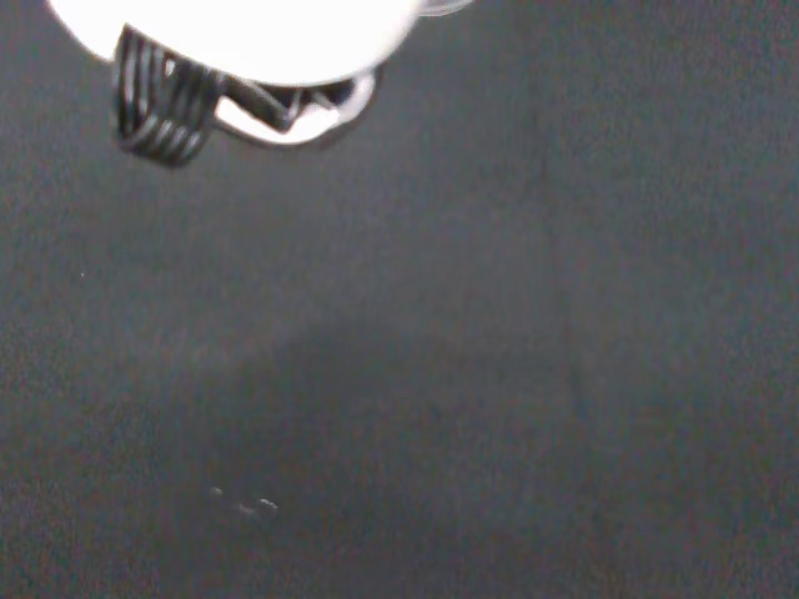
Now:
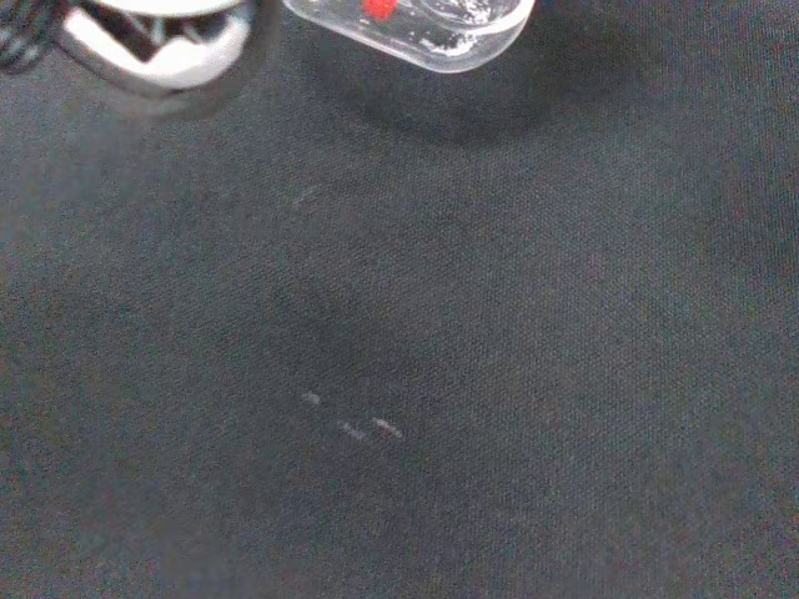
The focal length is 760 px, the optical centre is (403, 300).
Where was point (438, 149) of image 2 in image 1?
[289, 309]
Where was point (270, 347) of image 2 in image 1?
[185, 459]
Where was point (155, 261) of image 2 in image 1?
[97, 408]
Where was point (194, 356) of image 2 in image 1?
[132, 472]
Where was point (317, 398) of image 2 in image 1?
[221, 490]
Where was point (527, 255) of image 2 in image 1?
[353, 376]
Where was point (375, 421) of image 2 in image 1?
[261, 500]
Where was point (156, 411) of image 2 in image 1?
[110, 513]
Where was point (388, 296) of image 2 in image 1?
[264, 414]
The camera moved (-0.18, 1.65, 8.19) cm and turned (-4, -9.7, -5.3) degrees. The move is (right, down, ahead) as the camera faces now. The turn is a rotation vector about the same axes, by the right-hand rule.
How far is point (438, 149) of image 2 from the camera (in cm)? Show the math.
In image 1: (289, 309)
Lens distortion: small
With the camera's turn undone = (289, 309) rotated by (4, 9.7, 5.3) degrees = (420, 251)
Shift in y = 251 - 149 = 102 px
Pixels from centre = 251 - 300 = -49 px
Depth = (focal length · move down - pixels from centre · move ahead) / shift = (760 · 1.65 - (-49) · 8.19) / 102 = (1254 - (-401.31)) / 102 = 1655.31 / 102 = 16.2 cm
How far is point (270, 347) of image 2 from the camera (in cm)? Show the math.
In image 1: (185, 459)
Lens distortion: small
With the camera's turn undone = (185, 459) rotated by (4, 9.7, 5.3) degrees = (310, 386)
Shift in x = 310 - 270 = 40 px
Pixels from centre = 310 - 403 = -93 px
Depth = (focal length · move right - pixels from centre · move ahead) / shift = (760 · (-0.18) - (-93) · 8.19) / 40 = (-136.8 - (-761.67)) / 40 = 624.87 / 40 = 15.6 cm
